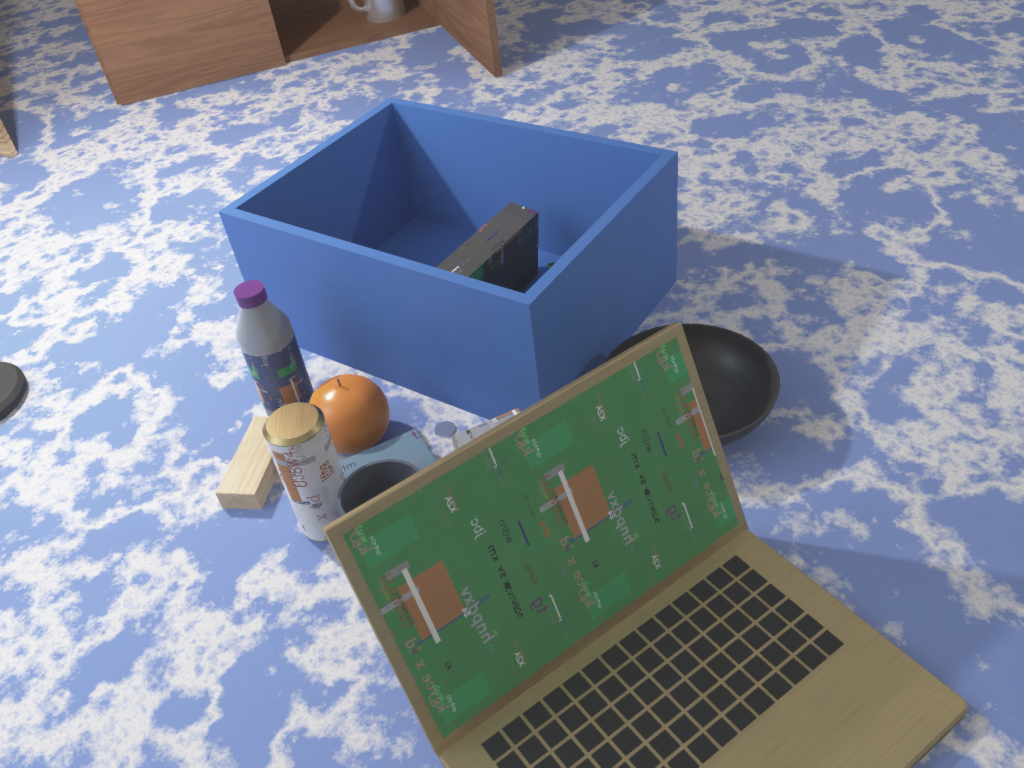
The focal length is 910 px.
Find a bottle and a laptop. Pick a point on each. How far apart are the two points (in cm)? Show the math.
Bottle: pixel (270, 349), depth ≈ 91.1 cm
Laptop: pixel (621, 599), depth ≈ 73.0 cm
Offset in the image plane ≈ 38.9 cm
Depth offset = 91.1 - 73.0 = 18.1 cm
Straight-line distance = √(offset in the image plane² + depth offset²) = √(38.9² + 18.1²) = 42.9 cm
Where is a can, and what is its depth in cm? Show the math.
Position in the image: (306, 464)
Edges: (282, 482), (338, 459)
Apparent size = √((338 - 282)² + (482 - 459)²) = 61 px
Real size ≈ 5.2 cm
Distance = focal length · real size / apparent size = 910 · 5.2 / 61 = 77.6 cm
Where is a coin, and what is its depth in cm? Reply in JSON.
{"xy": [445, 429], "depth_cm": 93.7}
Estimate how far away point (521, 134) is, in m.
1.065
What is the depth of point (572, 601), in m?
0.707
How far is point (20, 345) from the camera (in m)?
1.137
